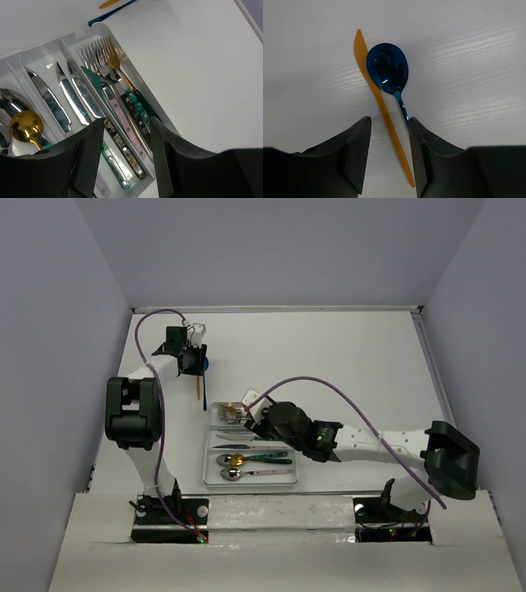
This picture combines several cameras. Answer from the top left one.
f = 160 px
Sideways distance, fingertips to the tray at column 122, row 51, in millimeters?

11mm left.

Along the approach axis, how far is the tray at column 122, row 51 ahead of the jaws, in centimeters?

16cm or so.

